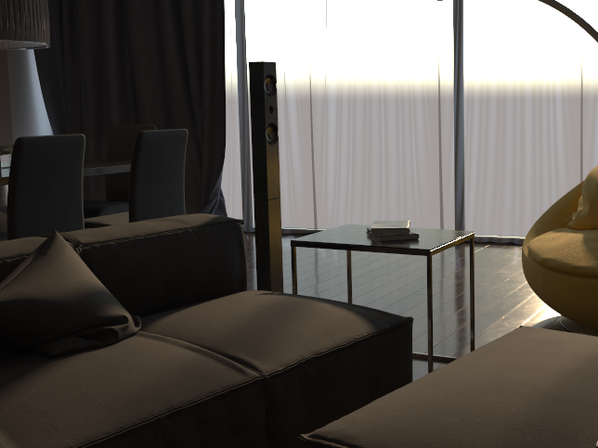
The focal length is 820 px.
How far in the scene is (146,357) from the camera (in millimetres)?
2238

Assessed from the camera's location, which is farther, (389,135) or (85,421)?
(389,135)

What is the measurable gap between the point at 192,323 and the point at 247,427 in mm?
513

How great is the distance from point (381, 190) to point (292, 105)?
1.02 meters

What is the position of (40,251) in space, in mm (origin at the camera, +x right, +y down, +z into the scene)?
(-745, 79, 2575)

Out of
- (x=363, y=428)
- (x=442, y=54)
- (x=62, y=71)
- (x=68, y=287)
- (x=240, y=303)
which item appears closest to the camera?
(x=363, y=428)

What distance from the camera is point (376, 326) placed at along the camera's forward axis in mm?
2601

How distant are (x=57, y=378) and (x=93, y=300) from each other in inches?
14.0

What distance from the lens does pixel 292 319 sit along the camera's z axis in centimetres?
257

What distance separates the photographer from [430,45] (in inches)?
243

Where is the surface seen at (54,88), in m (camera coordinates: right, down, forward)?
(-2.13, -1.21, 7.71)

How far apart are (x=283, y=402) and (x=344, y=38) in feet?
15.4

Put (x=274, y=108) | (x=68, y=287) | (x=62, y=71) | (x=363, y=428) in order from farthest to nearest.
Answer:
(x=62, y=71)
(x=274, y=108)
(x=68, y=287)
(x=363, y=428)

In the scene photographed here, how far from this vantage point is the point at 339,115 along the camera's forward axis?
659 cm

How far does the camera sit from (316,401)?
232 centimetres

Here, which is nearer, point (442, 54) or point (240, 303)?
point (240, 303)

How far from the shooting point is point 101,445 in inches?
73.3

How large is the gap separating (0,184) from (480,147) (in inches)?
135

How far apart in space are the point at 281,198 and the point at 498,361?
4.92 metres

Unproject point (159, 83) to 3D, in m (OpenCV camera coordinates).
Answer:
(-1.16, -1.19, 7.18)

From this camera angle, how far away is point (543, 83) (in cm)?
581

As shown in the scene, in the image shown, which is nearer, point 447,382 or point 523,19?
point 447,382

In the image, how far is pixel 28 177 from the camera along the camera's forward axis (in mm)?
3772
